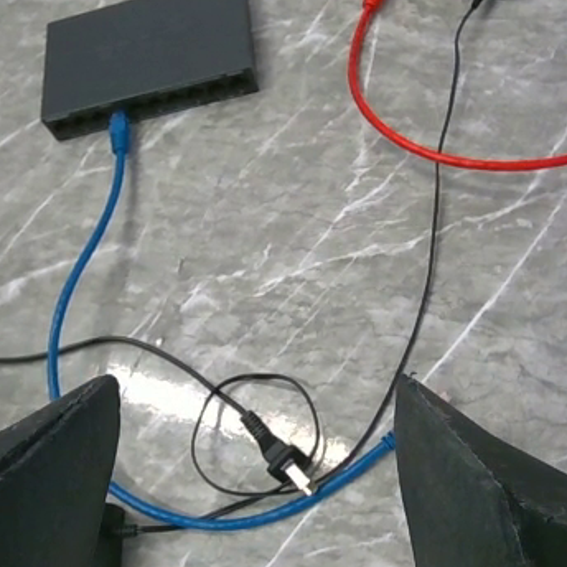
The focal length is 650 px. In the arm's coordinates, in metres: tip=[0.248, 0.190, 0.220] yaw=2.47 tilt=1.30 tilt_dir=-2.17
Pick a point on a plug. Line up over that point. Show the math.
Plug: pixel (287, 462)
Where the gripper would land: (369, 512)
Gap right in the image ≈ -0.039 m
Gap up in the image ≈ 0.024 m
Image right, in the arm's axes = (cos(yaw), sin(yaw)) = (cos(2.47), sin(2.47)) = (-0.783, 0.622)
Image up, in the arm's axes = (-sin(yaw), cos(yaw)) = (-0.622, -0.783)
Move = gap right × image right + gap up × image up = -0.039 × (-0.783, 0.622) + 0.024 × (-0.622, -0.783) = (0.016, -0.043) m
Target = tip + move = (0.248, 0.190) + (0.016, -0.043) = (0.264, 0.147) m
Length of the move = √(0.016² + (-0.043)²) = 0.046 m
Lined up to begin with (within 0.02 m)? 0.046 ≥ 0.02, so no
